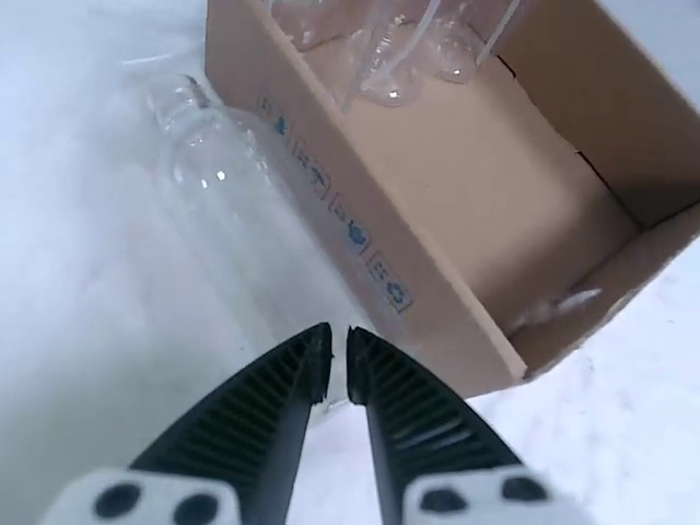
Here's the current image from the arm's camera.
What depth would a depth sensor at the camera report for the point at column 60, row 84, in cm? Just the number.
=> 20.7
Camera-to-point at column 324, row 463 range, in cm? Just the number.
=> 18.7
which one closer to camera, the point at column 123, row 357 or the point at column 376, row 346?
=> point at column 376, row 346
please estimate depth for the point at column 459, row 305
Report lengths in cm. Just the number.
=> 15.4
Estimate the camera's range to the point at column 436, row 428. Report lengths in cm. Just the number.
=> 9.7
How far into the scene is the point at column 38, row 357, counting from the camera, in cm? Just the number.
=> 17.1
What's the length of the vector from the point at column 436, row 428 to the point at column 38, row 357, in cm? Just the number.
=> 14.6
